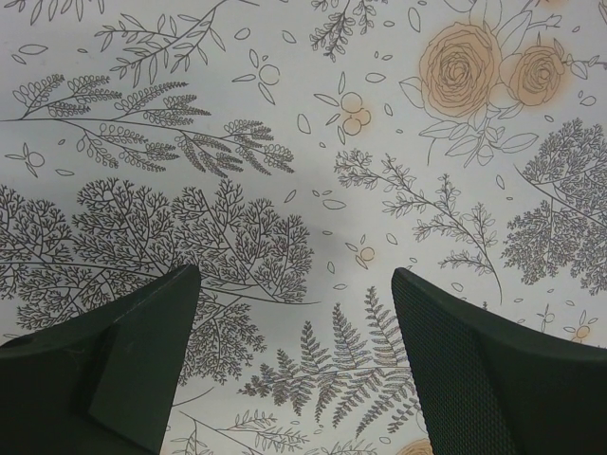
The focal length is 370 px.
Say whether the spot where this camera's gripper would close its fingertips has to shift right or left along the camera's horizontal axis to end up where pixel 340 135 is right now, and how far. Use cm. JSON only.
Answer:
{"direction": "right", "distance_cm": 2.1}

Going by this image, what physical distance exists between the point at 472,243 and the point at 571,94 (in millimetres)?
85

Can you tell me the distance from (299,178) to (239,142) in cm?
3.0

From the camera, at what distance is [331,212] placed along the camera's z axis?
0.569 feet

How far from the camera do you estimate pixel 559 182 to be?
0.631 feet

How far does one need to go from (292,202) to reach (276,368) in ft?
0.296

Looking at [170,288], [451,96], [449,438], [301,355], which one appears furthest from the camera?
[301,355]

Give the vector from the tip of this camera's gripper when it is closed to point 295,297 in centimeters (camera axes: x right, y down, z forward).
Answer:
(0.1, 1.5, 3.5)

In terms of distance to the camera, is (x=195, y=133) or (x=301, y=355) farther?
(x=301, y=355)

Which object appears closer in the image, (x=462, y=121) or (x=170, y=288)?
(x=170, y=288)

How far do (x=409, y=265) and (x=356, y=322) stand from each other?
41 millimetres

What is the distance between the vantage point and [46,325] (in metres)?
0.165

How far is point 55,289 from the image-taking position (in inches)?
6.32

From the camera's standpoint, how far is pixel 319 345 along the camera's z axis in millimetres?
196

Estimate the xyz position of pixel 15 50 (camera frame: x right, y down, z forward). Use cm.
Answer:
(-10.0, -6.4, 13.1)

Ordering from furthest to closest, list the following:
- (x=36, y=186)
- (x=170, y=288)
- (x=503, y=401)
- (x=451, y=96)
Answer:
(x=451, y=96)
(x=36, y=186)
(x=170, y=288)
(x=503, y=401)

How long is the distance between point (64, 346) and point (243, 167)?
0.340 feet

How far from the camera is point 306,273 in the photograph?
0.181 m

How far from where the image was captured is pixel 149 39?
13.7 cm

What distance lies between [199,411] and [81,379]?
14.2cm

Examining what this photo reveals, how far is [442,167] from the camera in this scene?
17.7cm

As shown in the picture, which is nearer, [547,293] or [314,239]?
[314,239]

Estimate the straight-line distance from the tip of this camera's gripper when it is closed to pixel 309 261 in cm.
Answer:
3.1

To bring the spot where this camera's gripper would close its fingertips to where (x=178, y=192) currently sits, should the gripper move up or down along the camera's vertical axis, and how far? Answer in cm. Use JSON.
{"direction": "up", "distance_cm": 3.4}

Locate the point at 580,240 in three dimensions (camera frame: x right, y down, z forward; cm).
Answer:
(16.1, 0.5, 20.8)

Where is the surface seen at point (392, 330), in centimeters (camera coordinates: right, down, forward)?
(5.2, 5.4, 20.3)

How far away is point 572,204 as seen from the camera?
0.199 metres
